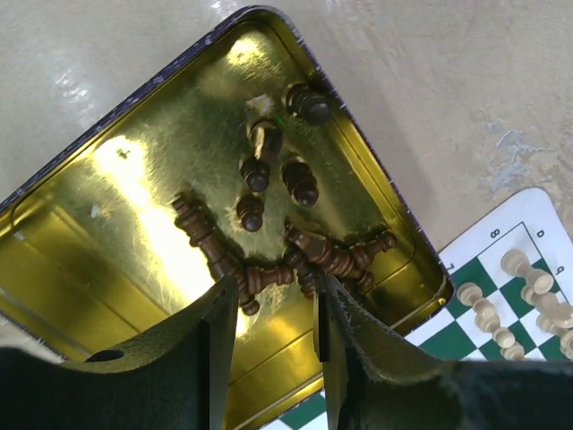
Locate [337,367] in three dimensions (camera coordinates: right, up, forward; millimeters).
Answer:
(11, -33, 82)

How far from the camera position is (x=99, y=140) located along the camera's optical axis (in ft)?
0.632

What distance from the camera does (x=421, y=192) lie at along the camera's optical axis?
0.230m

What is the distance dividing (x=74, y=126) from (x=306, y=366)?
0.595ft

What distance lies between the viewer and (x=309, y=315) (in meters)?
0.247

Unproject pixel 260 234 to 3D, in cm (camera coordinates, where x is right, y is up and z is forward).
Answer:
(-1.4, -1.1, 22.3)

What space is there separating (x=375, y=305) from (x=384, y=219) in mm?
52

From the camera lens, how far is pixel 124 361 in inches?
2.67

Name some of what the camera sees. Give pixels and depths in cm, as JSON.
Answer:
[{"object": "tin", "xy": [50, 260], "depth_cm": 21.1}]

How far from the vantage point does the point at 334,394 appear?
0.084 m

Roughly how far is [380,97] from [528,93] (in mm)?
90

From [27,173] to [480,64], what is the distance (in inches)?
9.73

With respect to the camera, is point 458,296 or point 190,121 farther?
point 458,296

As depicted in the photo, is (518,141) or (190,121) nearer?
(190,121)

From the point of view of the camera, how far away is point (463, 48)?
0.203m

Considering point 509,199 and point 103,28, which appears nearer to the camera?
point 103,28

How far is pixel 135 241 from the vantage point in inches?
8.55

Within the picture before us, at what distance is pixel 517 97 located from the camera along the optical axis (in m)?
0.216
